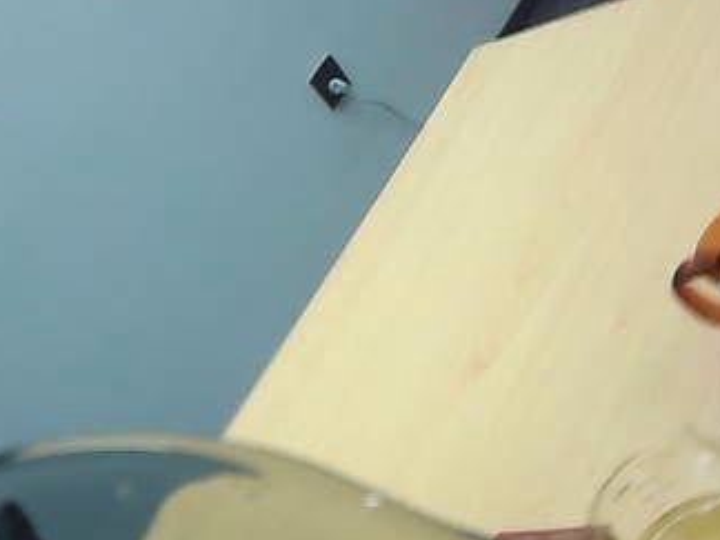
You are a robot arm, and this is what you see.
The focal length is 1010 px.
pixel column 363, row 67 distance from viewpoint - 2.271 m
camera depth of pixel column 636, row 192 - 0.602 m
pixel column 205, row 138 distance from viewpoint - 1.948 m
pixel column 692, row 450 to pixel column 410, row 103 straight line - 1.986 m
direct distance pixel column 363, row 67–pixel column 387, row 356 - 1.714 m
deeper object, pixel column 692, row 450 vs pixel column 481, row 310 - pixel column 481, row 310
